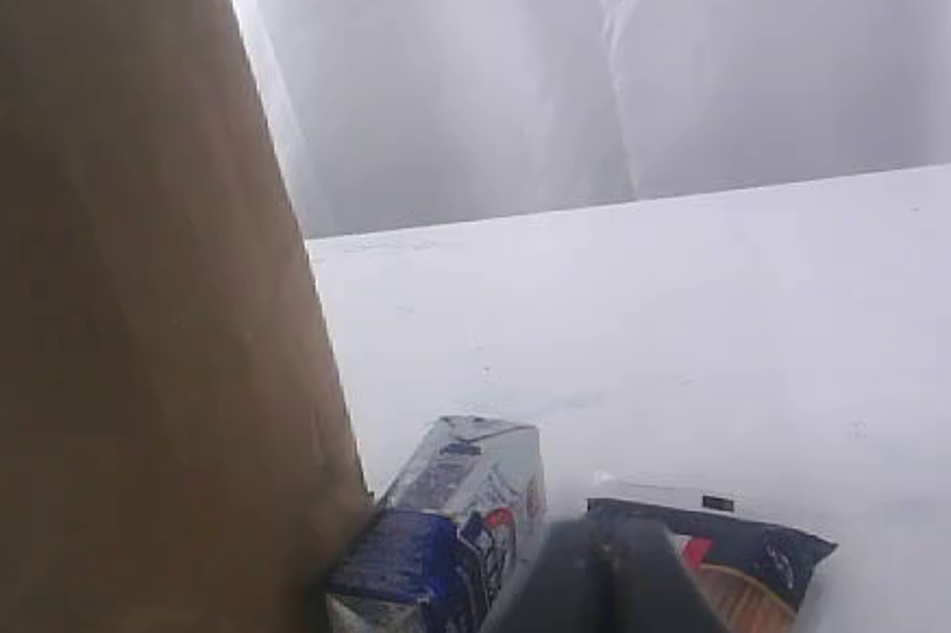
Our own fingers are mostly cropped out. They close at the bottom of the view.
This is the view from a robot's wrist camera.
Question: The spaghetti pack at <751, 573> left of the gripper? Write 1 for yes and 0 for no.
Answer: 0

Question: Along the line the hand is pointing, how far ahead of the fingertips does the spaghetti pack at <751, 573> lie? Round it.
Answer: 21 centimeters

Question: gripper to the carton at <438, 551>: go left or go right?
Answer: left

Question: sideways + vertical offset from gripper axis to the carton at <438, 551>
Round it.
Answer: 5 centimeters left; 12 centimeters down

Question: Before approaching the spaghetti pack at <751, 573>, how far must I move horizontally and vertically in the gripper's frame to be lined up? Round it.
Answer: 6 centimeters right; 13 centimeters down

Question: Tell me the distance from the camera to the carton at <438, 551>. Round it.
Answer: 36 centimeters

